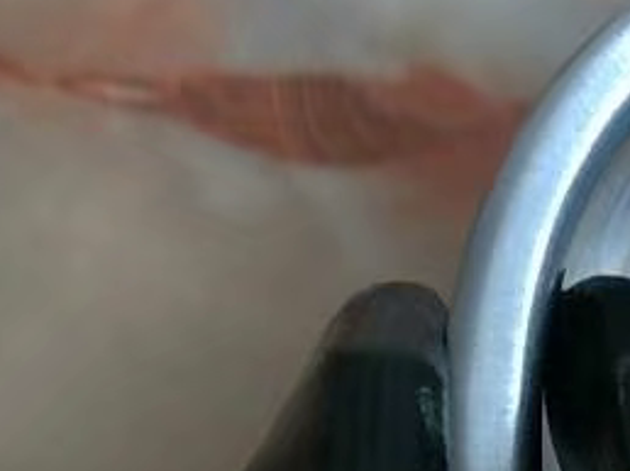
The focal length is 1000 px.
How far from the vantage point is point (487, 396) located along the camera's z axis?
0.259 feet

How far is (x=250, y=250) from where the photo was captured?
13.2 centimetres

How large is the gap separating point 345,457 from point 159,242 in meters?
0.07

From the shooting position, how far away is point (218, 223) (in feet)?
0.44

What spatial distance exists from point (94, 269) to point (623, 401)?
0.08m

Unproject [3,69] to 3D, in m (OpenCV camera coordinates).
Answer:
(-0.043, -0.023, 0.143)

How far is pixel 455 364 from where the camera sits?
81 mm

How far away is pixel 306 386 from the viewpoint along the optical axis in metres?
0.07

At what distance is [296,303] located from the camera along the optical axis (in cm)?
12.8

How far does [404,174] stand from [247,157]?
2.2cm

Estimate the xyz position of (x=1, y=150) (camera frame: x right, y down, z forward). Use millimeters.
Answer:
(-41, -11, 138)

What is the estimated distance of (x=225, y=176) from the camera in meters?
0.14

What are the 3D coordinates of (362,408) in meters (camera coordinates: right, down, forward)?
(0.003, 0.012, 0.068)

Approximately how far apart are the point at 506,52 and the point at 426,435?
91 millimetres

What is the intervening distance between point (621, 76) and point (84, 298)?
72 mm

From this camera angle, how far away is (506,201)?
0.09 meters

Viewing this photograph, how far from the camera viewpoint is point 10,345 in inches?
4.93
